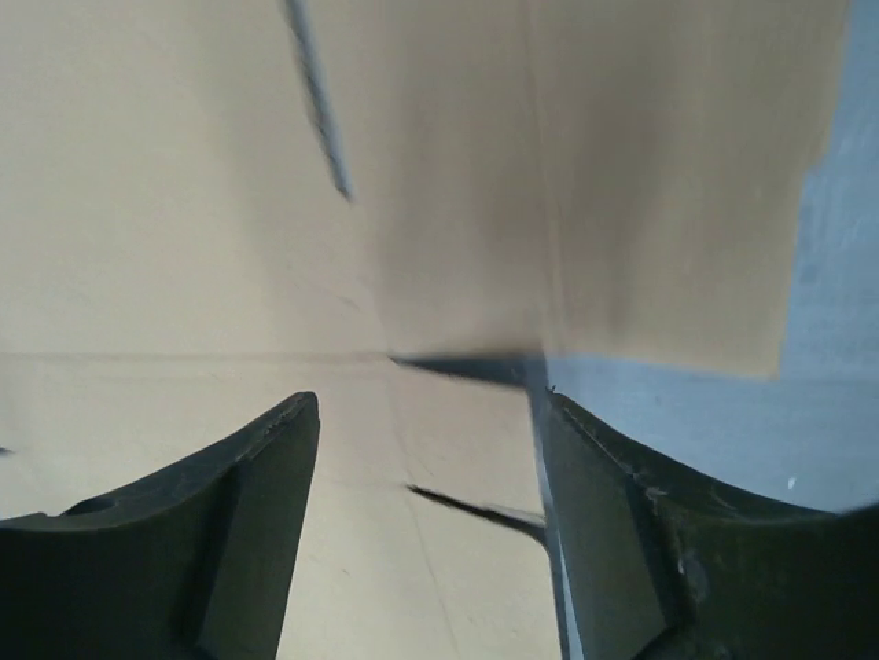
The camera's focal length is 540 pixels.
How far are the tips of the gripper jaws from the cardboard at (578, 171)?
The cardboard at (578, 171) is 77 millimetres away.

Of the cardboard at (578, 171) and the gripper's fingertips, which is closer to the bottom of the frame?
The gripper's fingertips are closer to the bottom edge than the cardboard at (578, 171).

